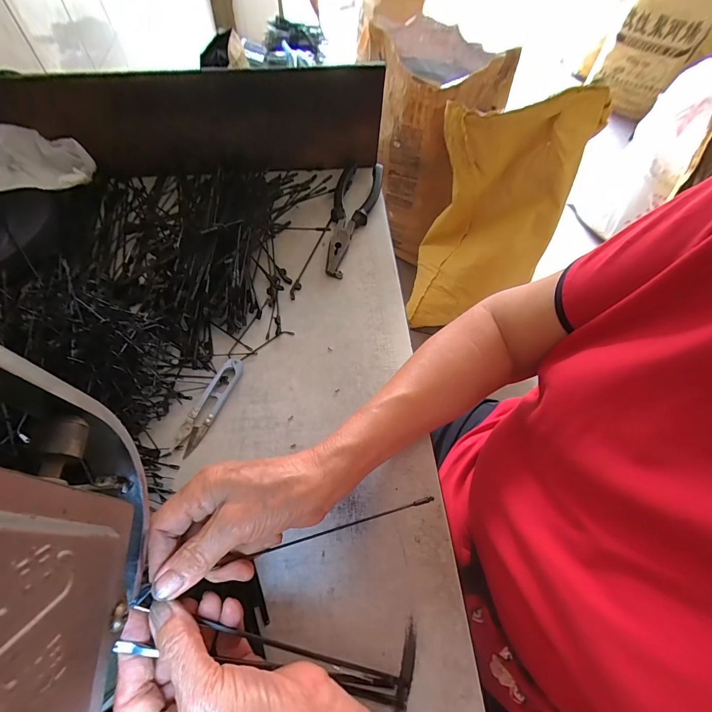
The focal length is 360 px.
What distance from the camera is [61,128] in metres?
0.428

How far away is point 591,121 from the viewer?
0.850m

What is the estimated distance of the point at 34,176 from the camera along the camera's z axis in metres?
0.417

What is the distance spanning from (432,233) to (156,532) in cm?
112.0

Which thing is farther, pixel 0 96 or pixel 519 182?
pixel 519 182

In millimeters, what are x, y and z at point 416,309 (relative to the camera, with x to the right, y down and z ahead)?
(204, -156, 1257)

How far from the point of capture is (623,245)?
241 mm

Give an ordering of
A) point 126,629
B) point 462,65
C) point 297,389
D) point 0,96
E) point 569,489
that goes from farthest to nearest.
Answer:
point 462,65 → point 0,96 → point 297,389 → point 569,489 → point 126,629

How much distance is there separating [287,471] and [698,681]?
0.708 ft

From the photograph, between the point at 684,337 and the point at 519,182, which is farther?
the point at 519,182

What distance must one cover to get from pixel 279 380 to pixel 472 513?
22.8 cm

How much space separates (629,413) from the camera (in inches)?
8.17

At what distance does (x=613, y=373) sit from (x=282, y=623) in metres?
0.282

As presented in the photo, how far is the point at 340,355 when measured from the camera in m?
0.372

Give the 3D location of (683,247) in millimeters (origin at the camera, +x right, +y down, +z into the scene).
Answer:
(177, -58, 209)

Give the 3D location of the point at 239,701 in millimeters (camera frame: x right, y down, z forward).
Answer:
(-57, 168, 160)

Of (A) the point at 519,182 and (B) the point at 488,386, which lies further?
(A) the point at 519,182

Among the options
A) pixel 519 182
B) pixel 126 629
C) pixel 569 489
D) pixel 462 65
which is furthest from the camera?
pixel 462 65

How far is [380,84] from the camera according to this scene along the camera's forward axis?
1.454ft

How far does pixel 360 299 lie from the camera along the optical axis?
1.348 feet

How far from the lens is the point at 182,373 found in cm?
34.8

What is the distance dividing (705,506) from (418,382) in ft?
0.546

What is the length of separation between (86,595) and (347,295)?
34.5 centimetres
